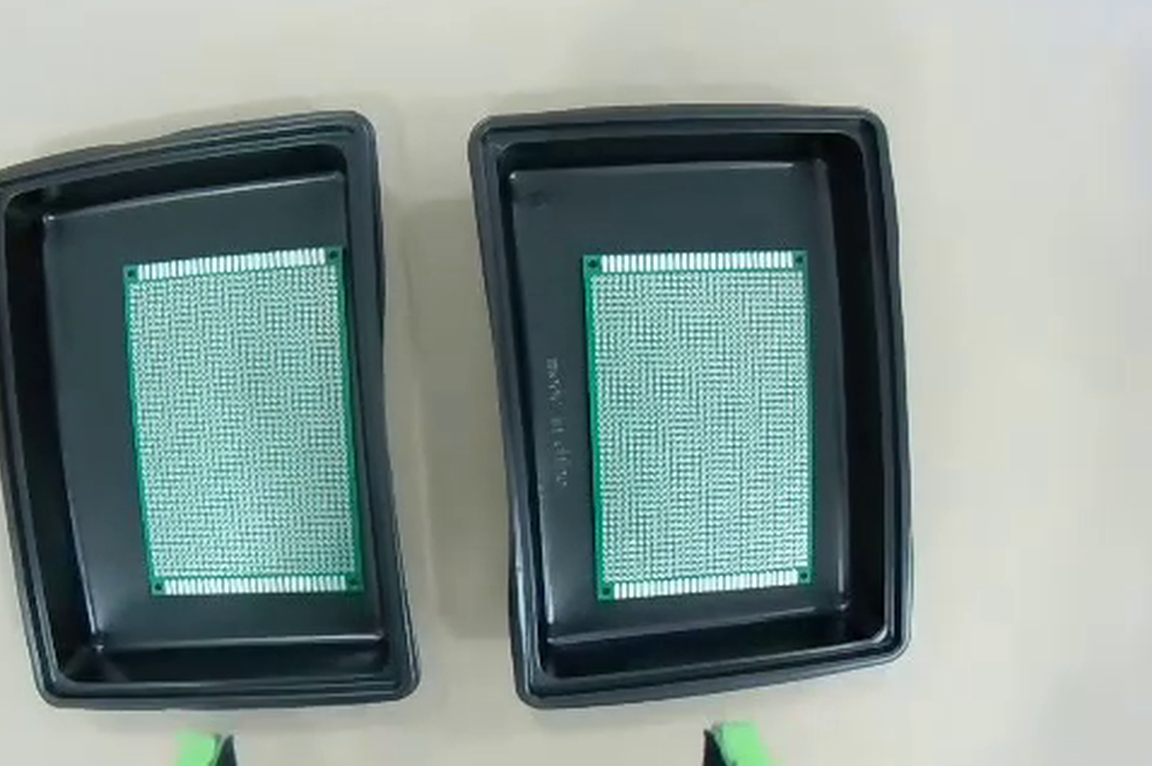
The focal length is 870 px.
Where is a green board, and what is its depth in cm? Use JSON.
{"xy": [697, 336], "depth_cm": 28.9}
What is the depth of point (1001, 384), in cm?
29.1
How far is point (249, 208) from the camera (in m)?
0.282
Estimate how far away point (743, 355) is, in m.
0.290
